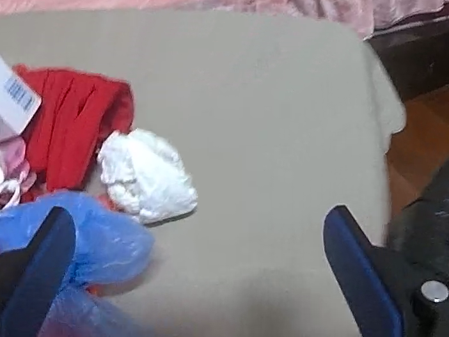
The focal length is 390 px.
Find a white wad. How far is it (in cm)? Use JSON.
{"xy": [146, 174], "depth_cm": 19.9}
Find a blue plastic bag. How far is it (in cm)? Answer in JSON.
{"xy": [97, 257], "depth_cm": 15.4}
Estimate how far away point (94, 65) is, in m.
0.36
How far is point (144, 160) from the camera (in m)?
0.20
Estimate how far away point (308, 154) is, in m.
0.26
